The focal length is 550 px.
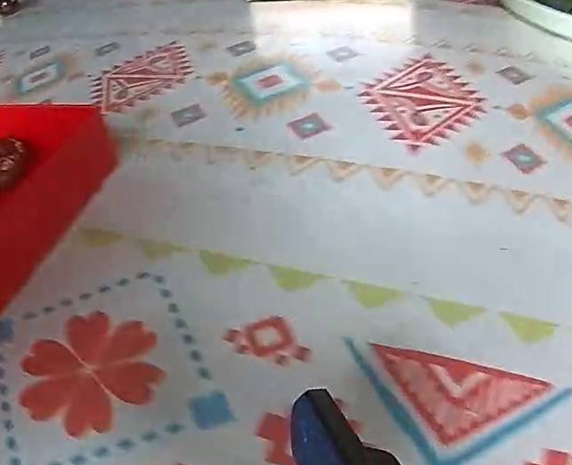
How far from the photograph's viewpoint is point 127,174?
0.855 ft

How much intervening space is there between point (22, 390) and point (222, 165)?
5.52 inches

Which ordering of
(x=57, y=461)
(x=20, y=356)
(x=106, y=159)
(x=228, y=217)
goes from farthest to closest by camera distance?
(x=106, y=159), (x=228, y=217), (x=20, y=356), (x=57, y=461)

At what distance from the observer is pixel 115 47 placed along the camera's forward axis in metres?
0.39

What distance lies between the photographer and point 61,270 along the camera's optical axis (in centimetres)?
21.4

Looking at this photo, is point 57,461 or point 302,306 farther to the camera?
point 302,306

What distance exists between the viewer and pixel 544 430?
151mm

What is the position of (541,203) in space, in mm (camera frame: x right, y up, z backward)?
(116, 13, -225)

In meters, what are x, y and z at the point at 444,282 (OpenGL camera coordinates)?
(0.060, -0.018, -0.198)

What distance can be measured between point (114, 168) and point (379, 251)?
5.50 inches

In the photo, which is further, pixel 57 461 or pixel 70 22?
pixel 70 22

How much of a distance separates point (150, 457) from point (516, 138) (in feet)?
0.74

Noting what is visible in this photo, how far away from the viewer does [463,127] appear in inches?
10.55

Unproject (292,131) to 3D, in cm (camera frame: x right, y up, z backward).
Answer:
(0.5, 5.1, -27.6)

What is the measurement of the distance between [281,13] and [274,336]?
0.29m

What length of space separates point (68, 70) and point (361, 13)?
0.22 metres

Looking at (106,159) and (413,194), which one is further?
(106,159)

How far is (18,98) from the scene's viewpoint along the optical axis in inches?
13.60

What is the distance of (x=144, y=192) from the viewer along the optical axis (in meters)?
0.25

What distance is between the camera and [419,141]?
0.859 feet

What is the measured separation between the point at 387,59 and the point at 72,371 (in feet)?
0.85

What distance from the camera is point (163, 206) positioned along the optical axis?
0.788 feet

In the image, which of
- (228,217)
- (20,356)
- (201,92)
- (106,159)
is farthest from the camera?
(201,92)
